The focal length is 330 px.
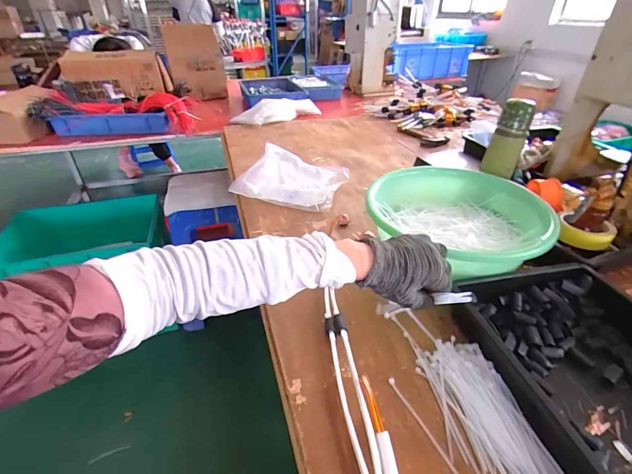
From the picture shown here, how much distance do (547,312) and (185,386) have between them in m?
1.171

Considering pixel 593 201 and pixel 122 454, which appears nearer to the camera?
pixel 593 201

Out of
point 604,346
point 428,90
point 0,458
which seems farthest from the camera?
point 428,90

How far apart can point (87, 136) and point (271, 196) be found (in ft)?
2.941

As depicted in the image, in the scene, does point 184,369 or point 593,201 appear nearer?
point 593,201

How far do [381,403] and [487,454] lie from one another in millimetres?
121

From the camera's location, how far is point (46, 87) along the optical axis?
4.747 ft

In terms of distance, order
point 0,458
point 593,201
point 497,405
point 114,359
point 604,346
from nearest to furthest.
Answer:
point 497,405
point 604,346
point 593,201
point 0,458
point 114,359

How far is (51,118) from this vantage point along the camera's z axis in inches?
46.24

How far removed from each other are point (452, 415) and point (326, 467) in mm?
161

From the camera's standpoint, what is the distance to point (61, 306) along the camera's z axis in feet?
0.734

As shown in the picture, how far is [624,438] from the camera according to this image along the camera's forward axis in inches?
14.70

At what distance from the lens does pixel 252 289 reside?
0.337 metres

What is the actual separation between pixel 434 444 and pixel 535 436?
11.0 cm

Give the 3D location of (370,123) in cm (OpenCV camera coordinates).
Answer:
(22.3, -46.6, 136.2)

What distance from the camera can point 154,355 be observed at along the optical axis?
4.148 ft

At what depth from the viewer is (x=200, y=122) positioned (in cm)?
132.2

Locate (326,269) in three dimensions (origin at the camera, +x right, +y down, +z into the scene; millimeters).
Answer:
(11, 33, 346)

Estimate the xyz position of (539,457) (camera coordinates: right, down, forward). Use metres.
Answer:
(0.235, 0.233, 0.350)

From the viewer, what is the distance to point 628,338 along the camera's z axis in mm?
472

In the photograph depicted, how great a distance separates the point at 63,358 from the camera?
22.5 cm

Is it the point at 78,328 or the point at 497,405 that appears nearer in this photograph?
the point at 78,328

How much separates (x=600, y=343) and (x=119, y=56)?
1841 mm
